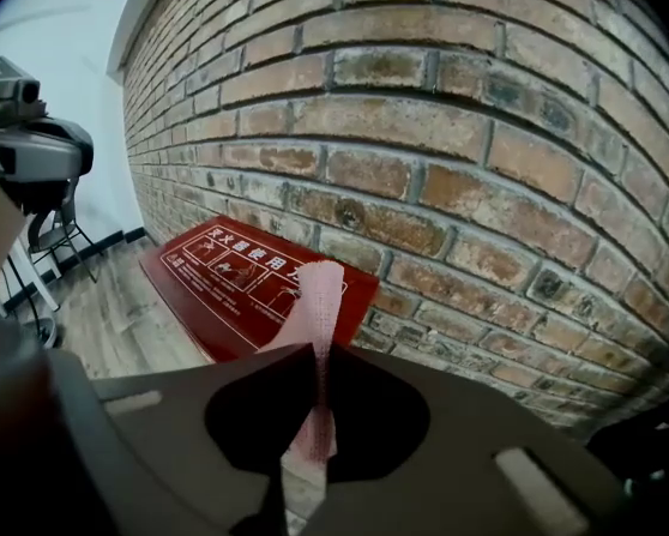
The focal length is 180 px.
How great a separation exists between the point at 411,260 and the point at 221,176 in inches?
16.10

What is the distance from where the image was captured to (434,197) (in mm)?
181

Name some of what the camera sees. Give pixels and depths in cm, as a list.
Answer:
- box (230, 273): 22.2 cm
- cloth (315, 305): 10.3 cm

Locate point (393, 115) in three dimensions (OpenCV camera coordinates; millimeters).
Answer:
(67, -163, 153)

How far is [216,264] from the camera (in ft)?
0.764

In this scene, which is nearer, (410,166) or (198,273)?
(410,166)

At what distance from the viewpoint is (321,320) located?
10.1 cm

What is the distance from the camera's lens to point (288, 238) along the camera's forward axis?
1.042 ft

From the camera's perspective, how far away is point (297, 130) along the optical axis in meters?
0.207

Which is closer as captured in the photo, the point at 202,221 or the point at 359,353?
the point at 359,353

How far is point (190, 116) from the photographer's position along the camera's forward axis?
0.278 metres

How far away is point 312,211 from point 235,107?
0.245 m

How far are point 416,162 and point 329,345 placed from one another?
7.78 inches

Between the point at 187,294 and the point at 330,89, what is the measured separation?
1.025 feet

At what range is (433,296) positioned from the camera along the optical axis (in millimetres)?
241

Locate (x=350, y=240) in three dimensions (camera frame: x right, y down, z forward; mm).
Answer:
(24, -40, 261)

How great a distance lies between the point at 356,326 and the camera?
19.0 centimetres

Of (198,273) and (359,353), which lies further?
(198,273)
